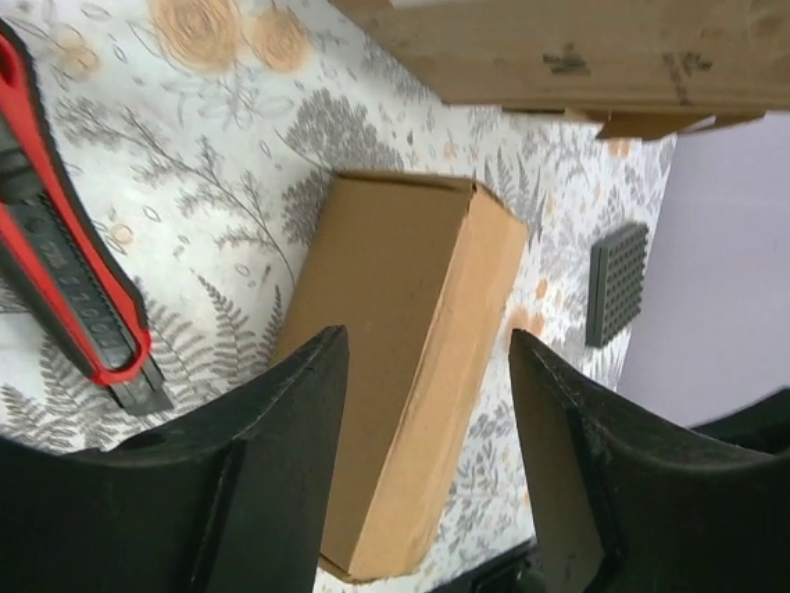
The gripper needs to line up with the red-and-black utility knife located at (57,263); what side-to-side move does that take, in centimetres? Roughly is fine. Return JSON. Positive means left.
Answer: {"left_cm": 13}
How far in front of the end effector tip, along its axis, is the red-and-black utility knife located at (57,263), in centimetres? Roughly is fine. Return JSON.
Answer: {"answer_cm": 4}
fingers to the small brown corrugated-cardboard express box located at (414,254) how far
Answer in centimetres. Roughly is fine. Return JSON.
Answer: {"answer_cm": 11}
